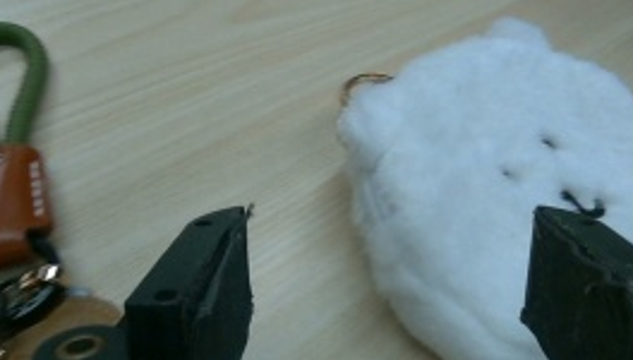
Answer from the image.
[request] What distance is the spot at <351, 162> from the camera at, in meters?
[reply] Approximately 0.180 m.
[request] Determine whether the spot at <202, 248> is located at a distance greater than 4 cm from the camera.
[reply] yep
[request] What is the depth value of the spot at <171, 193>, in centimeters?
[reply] Roughly 18.4 cm from the viewpoint.
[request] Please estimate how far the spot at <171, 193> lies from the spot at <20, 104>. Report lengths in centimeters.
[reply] I'd say 6.3 cm.
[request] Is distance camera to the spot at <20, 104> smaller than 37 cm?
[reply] yep
